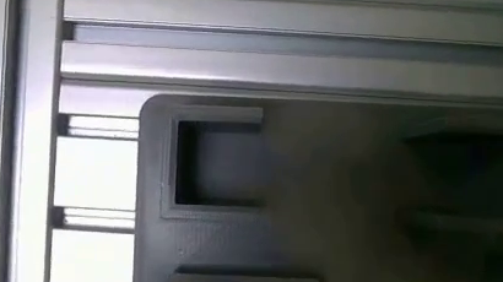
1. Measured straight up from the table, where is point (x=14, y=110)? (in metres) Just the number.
0.000
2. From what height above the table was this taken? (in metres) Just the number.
0.204
